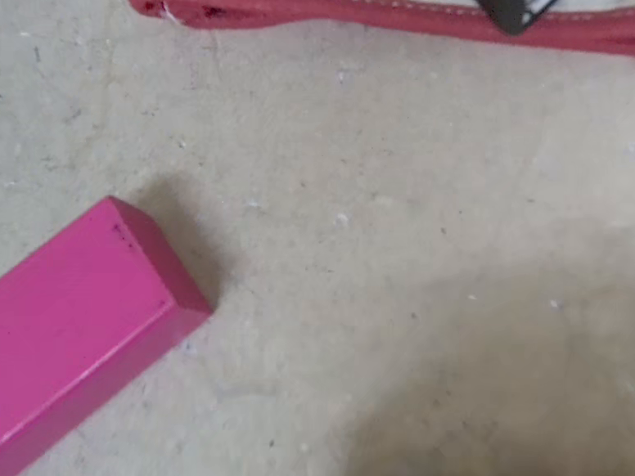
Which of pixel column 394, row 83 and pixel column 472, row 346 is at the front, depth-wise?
pixel column 472, row 346
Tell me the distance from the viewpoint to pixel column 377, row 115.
136 millimetres
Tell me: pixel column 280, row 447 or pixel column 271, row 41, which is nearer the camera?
pixel column 280, row 447
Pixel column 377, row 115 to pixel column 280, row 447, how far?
74 millimetres
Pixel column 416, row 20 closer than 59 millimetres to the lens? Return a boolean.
false
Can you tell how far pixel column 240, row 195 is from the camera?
142 millimetres
